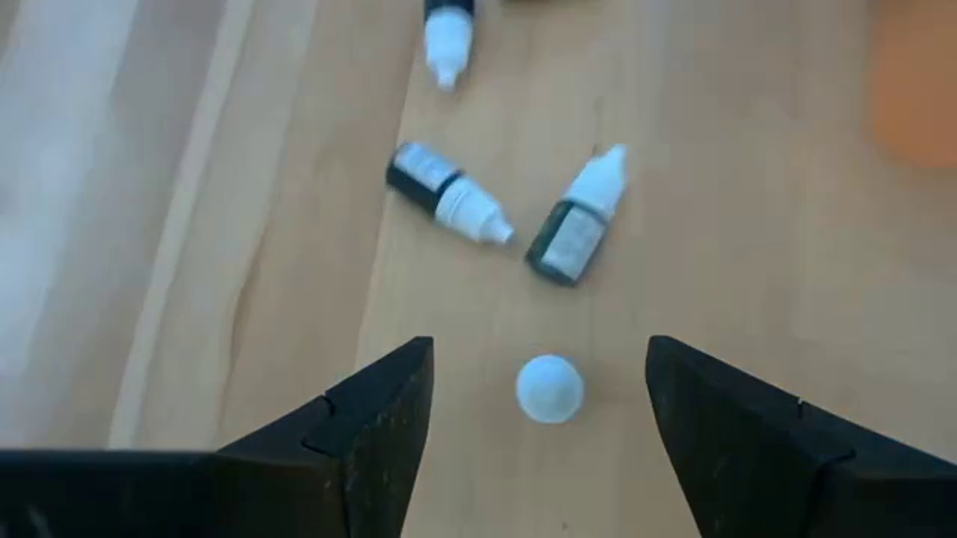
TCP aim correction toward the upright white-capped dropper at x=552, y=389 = Right 0.006 m, down 0.010 m
